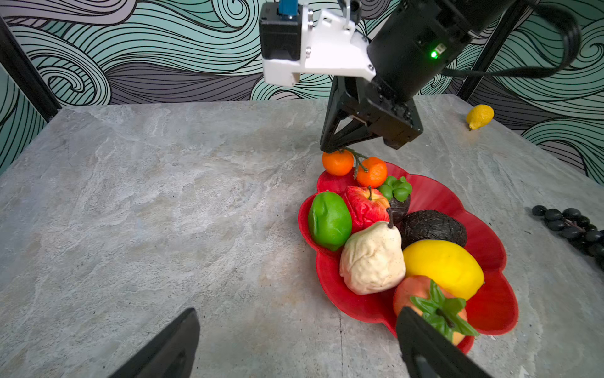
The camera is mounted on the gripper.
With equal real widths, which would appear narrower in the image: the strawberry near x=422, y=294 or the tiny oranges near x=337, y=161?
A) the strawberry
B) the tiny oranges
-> B
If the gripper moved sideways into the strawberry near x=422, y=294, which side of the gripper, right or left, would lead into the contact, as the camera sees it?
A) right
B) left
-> A
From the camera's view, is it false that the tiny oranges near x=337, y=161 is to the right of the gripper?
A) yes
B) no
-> B
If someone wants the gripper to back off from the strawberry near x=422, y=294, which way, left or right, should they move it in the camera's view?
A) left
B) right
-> A
